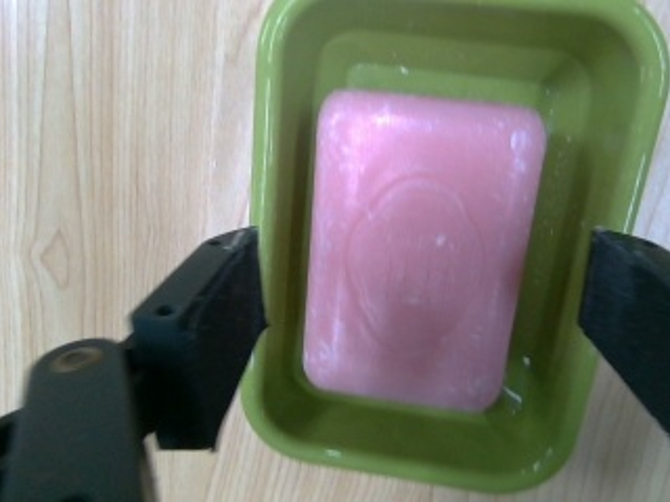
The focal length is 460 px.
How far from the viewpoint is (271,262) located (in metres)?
0.116

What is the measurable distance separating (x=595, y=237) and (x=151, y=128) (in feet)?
0.438

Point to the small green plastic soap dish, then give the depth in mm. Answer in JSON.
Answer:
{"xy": [457, 63], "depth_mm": 120}

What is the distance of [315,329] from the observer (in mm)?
121

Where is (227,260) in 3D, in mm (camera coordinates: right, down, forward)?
(-19, 2, 83)

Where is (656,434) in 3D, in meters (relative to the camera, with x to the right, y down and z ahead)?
(0.110, 0.063, 0.145)

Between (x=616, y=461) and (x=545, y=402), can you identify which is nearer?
(x=545, y=402)

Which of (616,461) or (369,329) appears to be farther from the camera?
(616,461)

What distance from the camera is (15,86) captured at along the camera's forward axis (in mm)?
158

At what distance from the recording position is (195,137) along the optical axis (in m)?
0.149

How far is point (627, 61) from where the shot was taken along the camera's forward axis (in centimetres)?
9.4

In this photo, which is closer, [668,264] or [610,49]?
[668,264]

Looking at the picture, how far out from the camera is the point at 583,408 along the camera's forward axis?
0.374 ft

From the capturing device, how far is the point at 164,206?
0.515ft

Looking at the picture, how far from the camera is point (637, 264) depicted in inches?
2.89

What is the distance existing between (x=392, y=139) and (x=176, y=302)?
61 millimetres

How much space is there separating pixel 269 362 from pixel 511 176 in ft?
0.266

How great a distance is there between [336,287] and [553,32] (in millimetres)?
79
